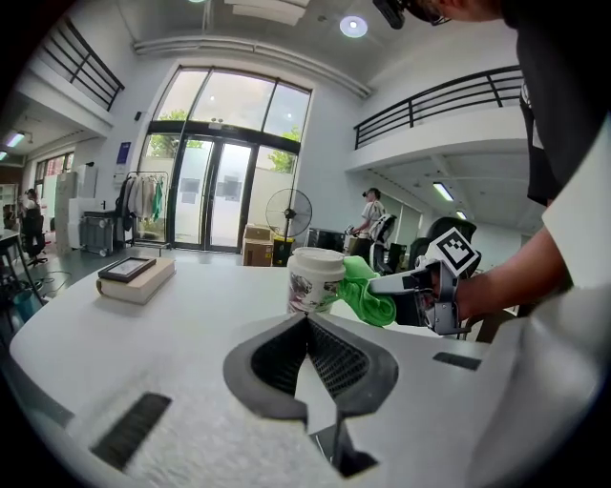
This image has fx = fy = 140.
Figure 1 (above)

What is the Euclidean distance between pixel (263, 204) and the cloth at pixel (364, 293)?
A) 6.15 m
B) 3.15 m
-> B
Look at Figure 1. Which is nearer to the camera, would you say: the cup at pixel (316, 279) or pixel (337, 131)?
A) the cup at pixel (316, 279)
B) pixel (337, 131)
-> A
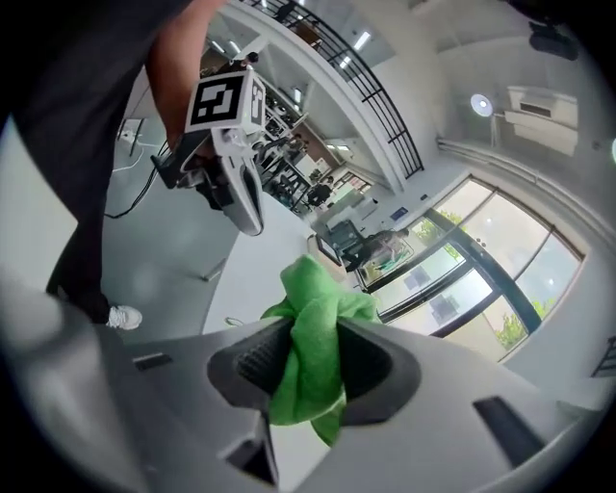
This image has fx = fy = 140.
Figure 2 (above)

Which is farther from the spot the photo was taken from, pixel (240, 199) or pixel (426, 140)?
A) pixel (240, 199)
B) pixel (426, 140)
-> B
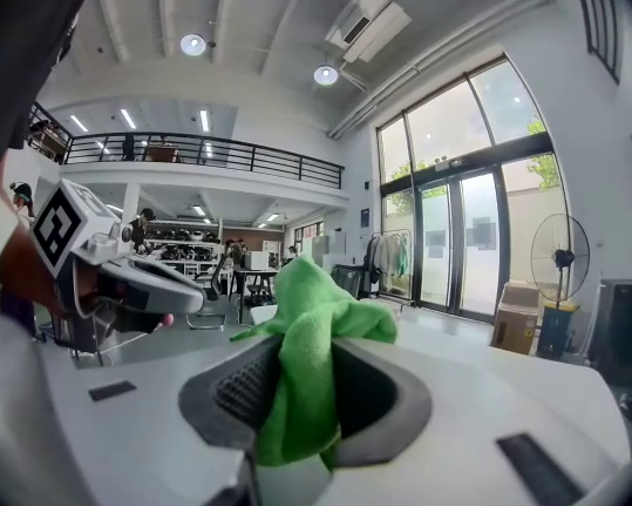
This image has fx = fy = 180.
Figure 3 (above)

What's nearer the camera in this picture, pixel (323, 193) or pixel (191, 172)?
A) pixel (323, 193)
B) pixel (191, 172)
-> B
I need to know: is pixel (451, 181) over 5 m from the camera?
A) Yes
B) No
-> B
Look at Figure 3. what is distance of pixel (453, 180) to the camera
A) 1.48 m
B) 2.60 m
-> B
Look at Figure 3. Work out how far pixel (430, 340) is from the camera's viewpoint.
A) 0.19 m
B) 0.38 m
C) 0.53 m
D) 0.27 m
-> C
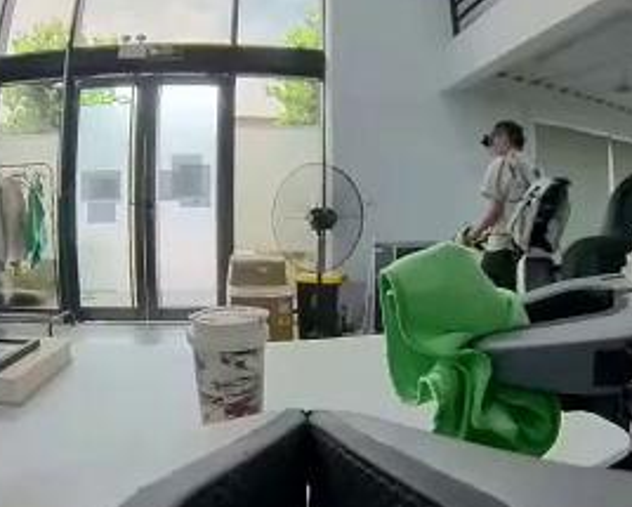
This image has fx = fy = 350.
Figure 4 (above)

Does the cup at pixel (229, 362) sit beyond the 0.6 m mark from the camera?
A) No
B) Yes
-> A
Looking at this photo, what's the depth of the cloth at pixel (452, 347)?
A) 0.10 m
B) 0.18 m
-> B
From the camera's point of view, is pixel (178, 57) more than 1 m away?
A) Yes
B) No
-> A
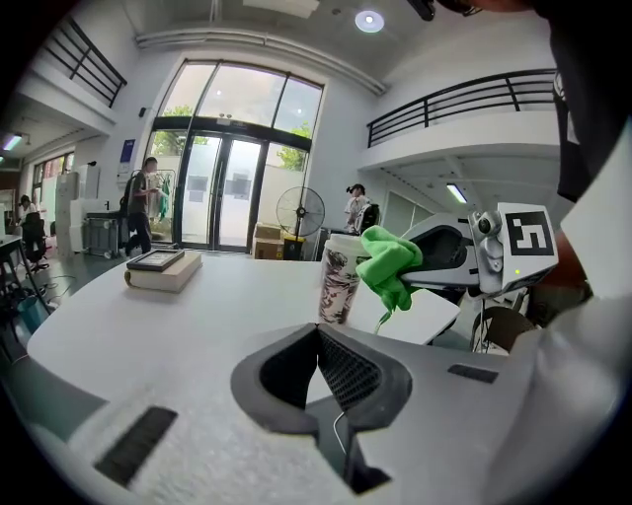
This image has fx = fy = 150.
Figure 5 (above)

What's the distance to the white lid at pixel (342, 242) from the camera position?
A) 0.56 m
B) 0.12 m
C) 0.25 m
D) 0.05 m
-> C
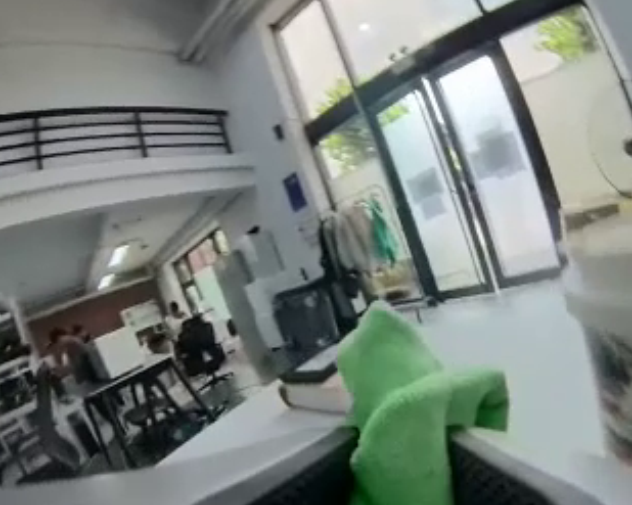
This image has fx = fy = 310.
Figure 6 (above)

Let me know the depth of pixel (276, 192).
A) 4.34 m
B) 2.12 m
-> A
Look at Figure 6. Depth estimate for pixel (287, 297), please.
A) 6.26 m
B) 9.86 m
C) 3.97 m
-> C
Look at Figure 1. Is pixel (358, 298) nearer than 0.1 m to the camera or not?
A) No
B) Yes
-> A
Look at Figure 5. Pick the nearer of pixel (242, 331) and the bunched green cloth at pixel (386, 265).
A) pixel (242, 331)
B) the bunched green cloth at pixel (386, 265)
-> B
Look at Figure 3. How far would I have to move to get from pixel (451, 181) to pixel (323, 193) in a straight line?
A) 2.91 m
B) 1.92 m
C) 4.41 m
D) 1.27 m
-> A
